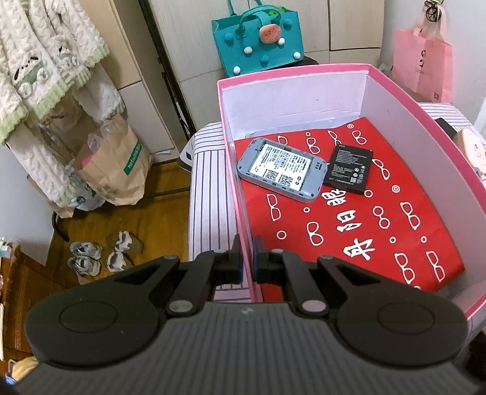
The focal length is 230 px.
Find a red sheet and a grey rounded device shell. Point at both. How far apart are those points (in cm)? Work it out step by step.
Red sheet: pixel (349, 219), depth ~ 21.6 cm
Grey rounded device shell: pixel (281, 169), depth ~ 25.9 cm
Gap across the image ~ 8.5 cm
Depth gap = 25.9 - 21.6 = 4.3 cm
Distance = sqrt(gap across the image**2 + depth gap**2) = sqrt(8.5**2 + 4.3**2) = 9.5 cm
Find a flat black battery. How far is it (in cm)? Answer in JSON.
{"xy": [349, 169], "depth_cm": 24.2}
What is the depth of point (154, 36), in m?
0.68
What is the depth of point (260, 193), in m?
0.26
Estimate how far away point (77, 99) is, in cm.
71.1
